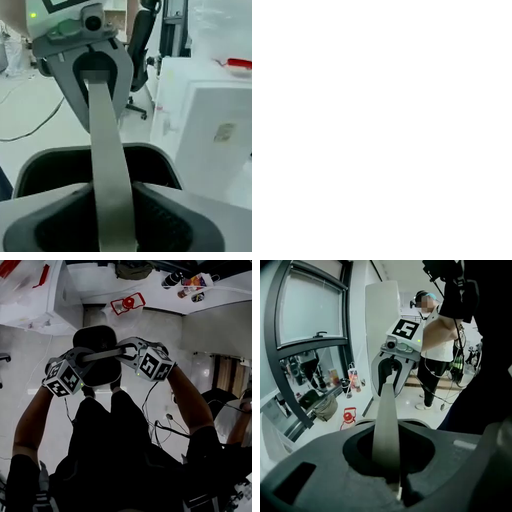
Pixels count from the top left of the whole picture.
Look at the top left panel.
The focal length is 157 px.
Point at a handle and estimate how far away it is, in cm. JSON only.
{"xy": [107, 183], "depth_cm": 10.0}
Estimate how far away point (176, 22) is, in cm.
184.9
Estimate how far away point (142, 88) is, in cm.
229.6
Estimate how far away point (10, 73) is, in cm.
307.7
